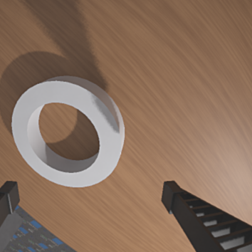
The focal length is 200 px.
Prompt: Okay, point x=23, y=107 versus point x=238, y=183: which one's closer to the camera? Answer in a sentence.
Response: In the depth comparison of point x=23, y=107 and point x=238, y=183, the closer one is point x=23, y=107.

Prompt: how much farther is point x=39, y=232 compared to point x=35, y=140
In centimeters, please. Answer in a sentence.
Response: Relative to the camera, point x=39, y=232 is deeper than point x=35, y=140 by 162.5cm.

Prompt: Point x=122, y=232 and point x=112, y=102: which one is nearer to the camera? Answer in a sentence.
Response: Of the two, point x=122, y=232 and point x=112, y=102, the one nearest the camera is point x=112, y=102.

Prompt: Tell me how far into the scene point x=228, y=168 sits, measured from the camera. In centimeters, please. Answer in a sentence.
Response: The distance from the camera to point x=228, y=168 is 20.2cm.

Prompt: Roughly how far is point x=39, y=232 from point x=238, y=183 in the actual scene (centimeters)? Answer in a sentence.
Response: In the real scene, point x=39, y=232 and point x=238, y=183 are separated by 220.0cm, point to point.

